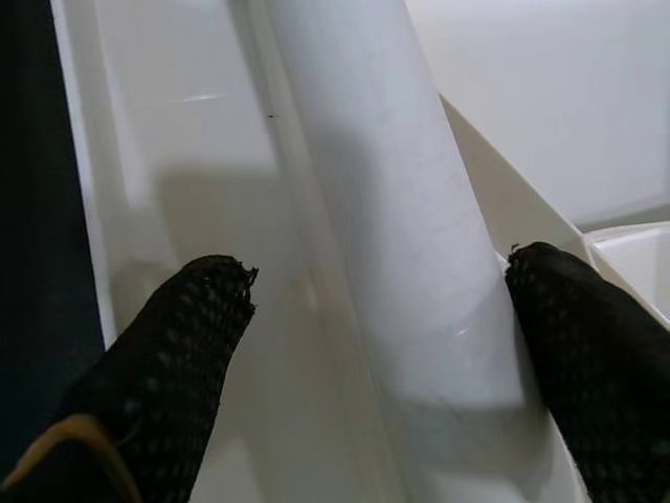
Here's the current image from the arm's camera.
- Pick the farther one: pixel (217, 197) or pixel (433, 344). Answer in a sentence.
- It would be pixel (217, 197).
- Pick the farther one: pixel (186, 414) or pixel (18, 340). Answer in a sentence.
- It would be pixel (18, 340).
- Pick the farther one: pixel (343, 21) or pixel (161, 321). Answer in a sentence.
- It would be pixel (343, 21).
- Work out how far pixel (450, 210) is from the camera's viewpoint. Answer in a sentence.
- Its depth is about 82 mm.
